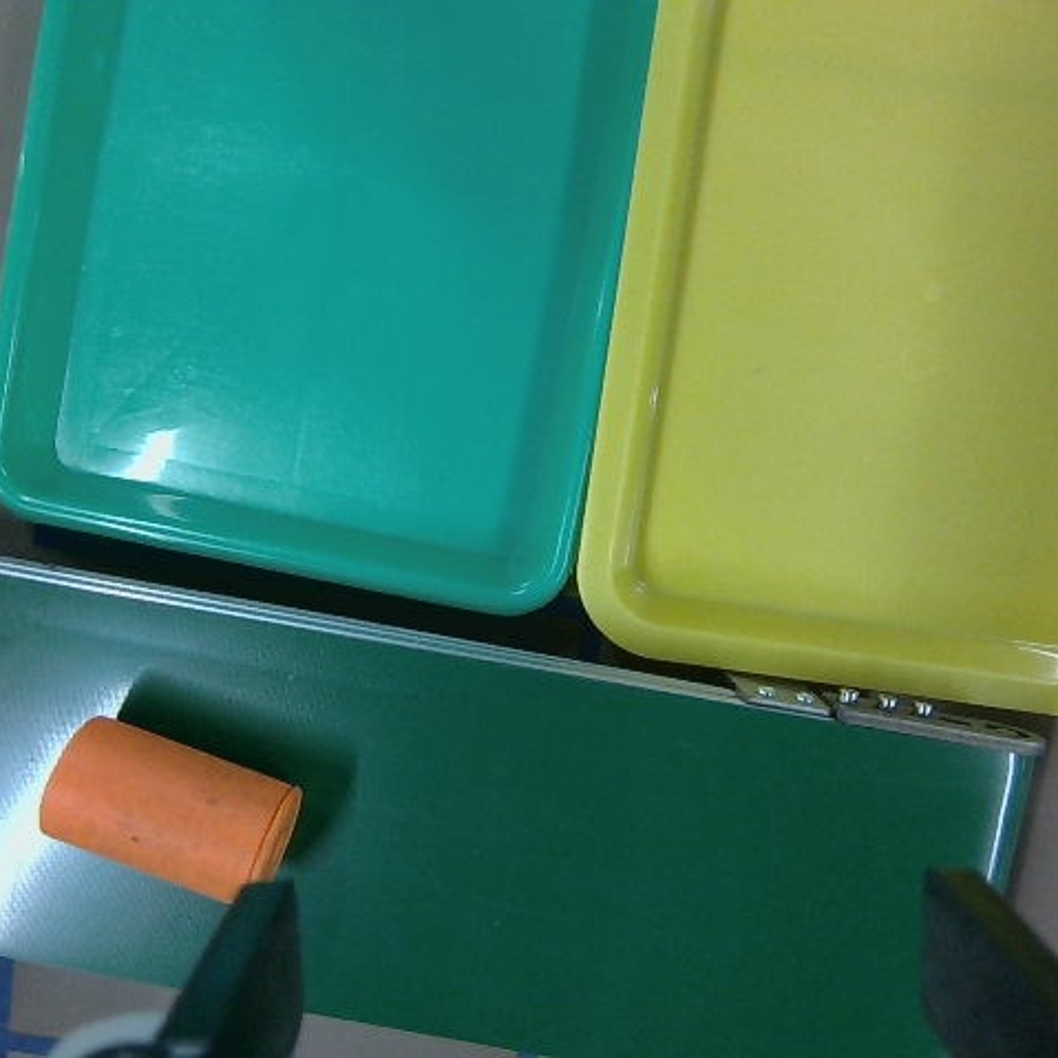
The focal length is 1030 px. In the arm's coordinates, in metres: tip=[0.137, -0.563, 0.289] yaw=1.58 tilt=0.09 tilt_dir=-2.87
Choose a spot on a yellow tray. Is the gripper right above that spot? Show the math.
Yellow tray: pixel (913, 434)
Spot straight below the gripper: (576, 665)
Gap right in the image ≈ 0.146 m
Gap up in the image ≈ 0.088 m
Image right, in the arm's axes = (cos(yaw), sin(yaw)) = (cos(1.58), sin(1.58)) = (-0.009, 1.000)
Image up, in the arm's axes = (-sin(yaw), cos(yaw)) = (-1.000, -0.009)
Move = gap right × image right + gap up × image up = 0.146 × (-0.009, 1.000) + 0.088 × (-1.000, -0.009) = (-0.089, 0.145) m
Target = tip + move = (0.137, -0.563) + (-0.089, 0.145) = (0.048, -0.418) m
Distance to move = √((-0.089)² + 0.145²) = 0.170 m
Lined up (within 0.02 m)? 0.170 ≥ 0.02, so no
